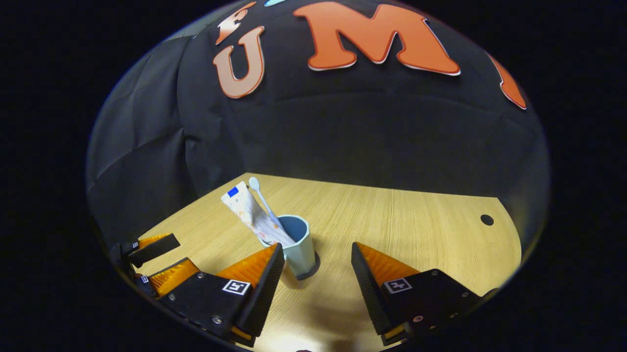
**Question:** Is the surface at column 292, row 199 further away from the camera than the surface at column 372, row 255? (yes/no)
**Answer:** Yes

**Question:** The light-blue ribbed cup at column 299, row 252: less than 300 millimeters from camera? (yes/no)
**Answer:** Yes

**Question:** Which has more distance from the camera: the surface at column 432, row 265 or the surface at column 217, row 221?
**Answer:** The surface at column 217, row 221

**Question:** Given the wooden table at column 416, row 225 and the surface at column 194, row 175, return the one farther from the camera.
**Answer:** The surface at column 194, row 175

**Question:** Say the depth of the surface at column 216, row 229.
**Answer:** 368 millimeters

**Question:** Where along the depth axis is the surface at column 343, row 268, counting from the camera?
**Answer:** 240 millimeters

